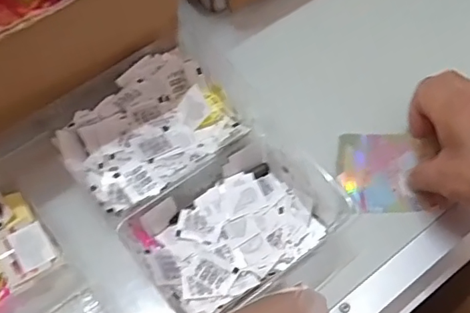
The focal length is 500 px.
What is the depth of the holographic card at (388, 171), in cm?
39.7
